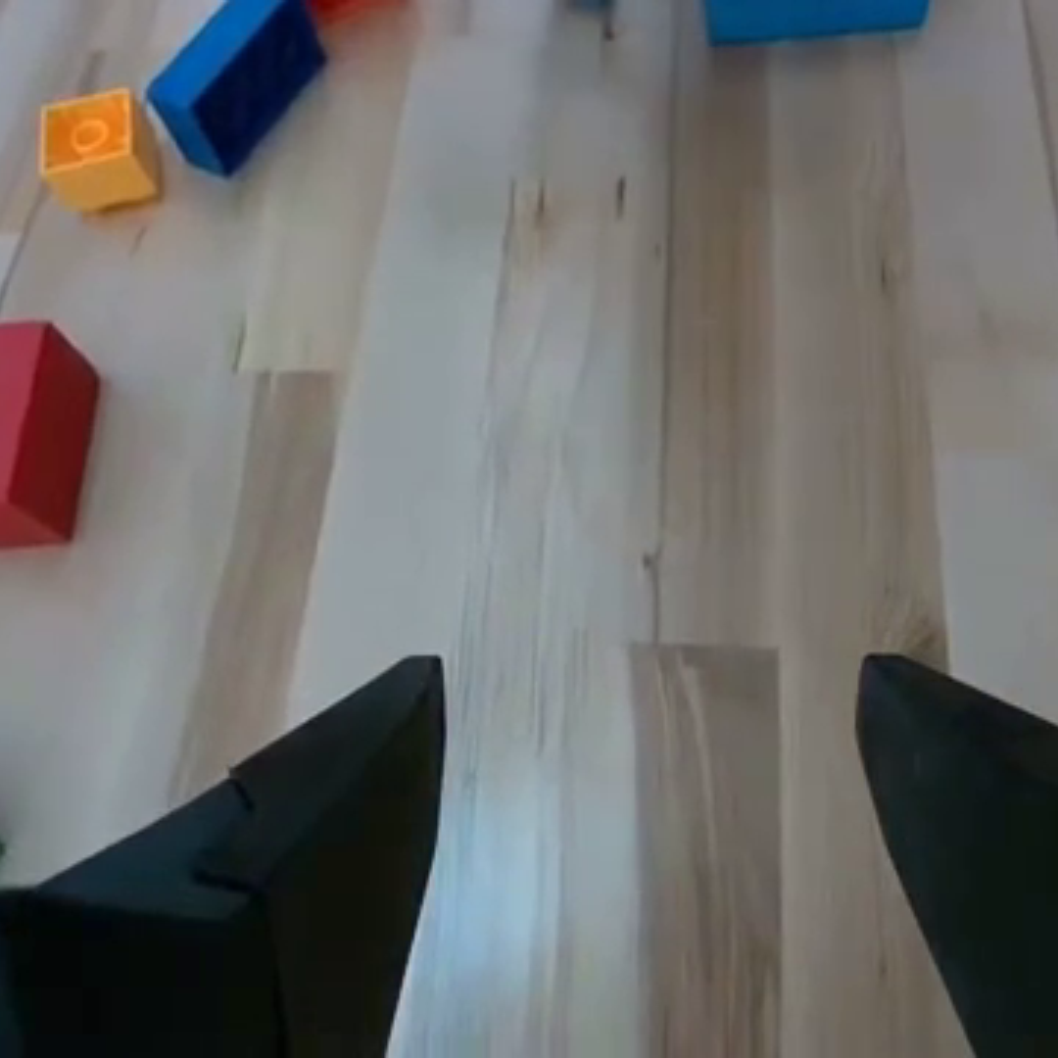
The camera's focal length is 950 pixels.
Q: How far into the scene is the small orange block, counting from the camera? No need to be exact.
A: The z-distance from the camera to the small orange block is 32 cm.
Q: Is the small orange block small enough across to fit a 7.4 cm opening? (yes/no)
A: yes
